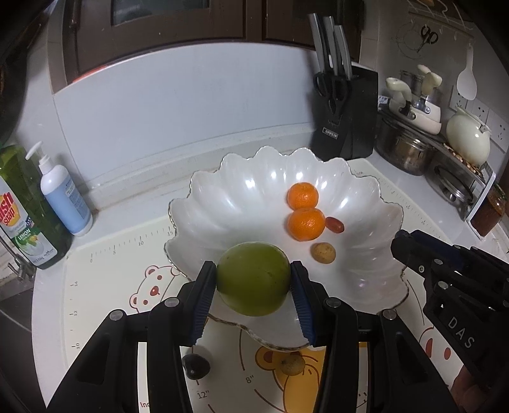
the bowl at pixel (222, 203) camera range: 0.275 m
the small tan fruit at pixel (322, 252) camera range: 0.212 m
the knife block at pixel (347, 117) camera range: 0.322 m
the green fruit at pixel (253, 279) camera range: 0.098 m
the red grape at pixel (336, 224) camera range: 0.253 m
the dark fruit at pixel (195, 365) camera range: 0.133 m
